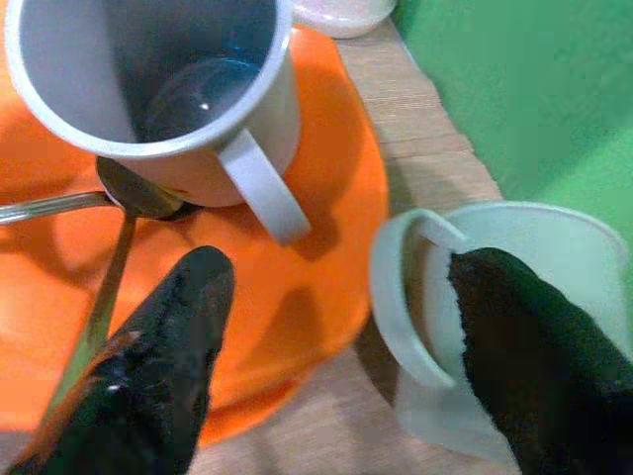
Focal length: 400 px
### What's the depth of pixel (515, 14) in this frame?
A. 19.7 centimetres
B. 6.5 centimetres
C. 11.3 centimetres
A

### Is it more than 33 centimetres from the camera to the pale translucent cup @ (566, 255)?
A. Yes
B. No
B

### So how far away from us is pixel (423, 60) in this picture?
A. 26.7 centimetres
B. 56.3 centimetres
A

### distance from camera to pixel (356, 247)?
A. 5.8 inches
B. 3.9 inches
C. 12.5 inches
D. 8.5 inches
A

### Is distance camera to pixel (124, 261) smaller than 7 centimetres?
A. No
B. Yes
A

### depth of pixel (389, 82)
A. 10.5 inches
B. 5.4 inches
A

